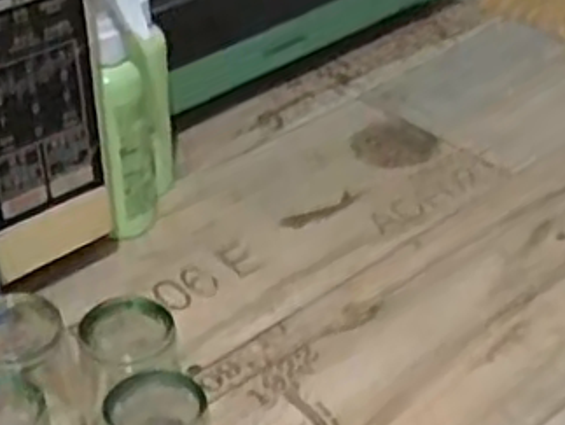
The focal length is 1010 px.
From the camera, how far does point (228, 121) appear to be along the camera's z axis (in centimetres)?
76.7

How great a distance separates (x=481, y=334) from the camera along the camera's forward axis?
58.8 centimetres

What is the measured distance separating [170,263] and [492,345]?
20.3 centimetres

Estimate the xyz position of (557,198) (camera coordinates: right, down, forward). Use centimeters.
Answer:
(18.7, -0.9, 69.7)

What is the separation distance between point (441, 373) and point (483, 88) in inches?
13.18

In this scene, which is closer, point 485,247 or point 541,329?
point 541,329

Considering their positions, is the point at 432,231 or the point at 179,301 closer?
the point at 179,301

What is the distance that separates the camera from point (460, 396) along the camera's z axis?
54.9cm

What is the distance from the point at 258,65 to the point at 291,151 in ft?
0.310

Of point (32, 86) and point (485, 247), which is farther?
point (485, 247)

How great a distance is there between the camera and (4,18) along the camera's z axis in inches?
19.60

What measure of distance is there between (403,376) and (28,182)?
0.233 meters

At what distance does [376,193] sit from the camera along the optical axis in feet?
2.287

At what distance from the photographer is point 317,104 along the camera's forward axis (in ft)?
2.574

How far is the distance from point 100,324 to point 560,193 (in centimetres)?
36.4

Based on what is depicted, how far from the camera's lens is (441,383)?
1.824ft

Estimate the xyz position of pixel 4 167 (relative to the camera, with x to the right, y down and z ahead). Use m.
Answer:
(-0.149, -0.024, 0.534)

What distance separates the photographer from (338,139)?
74.7 centimetres

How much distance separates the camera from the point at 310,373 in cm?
55.7

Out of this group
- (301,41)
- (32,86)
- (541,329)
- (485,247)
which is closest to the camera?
(32,86)

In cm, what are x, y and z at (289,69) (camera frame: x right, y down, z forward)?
(0.5, -11.5, 81.9)

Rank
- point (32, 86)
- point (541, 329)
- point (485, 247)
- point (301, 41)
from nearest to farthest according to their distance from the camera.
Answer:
point (32, 86) < point (541, 329) < point (485, 247) < point (301, 41)

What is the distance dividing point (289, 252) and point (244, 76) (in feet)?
0.656
